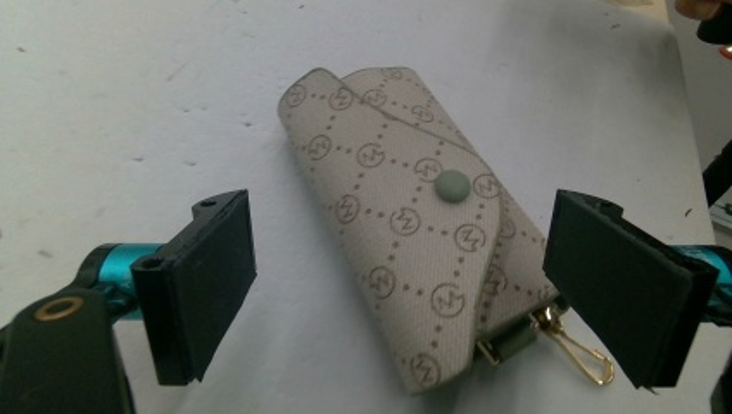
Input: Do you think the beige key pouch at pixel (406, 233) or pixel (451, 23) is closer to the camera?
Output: beige key pouch at pixel (406, 233)
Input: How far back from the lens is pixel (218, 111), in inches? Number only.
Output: 6.1
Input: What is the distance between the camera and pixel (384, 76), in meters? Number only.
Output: 0.139
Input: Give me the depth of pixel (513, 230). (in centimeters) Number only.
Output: 11.0
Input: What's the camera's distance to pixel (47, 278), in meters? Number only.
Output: 0.114
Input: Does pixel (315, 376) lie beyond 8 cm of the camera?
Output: yep
